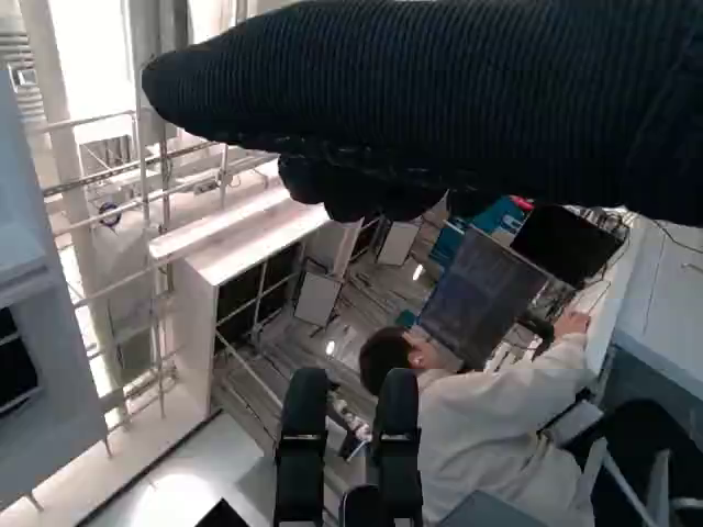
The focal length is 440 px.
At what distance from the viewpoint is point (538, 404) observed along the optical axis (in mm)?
806

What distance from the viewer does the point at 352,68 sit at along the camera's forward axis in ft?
0.211

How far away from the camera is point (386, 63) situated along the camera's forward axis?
62 millimetres

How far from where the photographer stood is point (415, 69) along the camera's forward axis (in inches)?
2.42

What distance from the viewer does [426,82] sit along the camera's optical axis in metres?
0.061

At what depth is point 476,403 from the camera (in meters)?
0.832

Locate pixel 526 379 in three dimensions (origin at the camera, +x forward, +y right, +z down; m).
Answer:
(0.814, 0.326, 0.217)

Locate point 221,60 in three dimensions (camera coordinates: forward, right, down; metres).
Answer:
(0.074, -0.022, -0.034)

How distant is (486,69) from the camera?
0.191 ft

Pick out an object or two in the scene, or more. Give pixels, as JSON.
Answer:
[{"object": "dark band", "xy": [461, 110]}]

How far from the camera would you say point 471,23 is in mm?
59
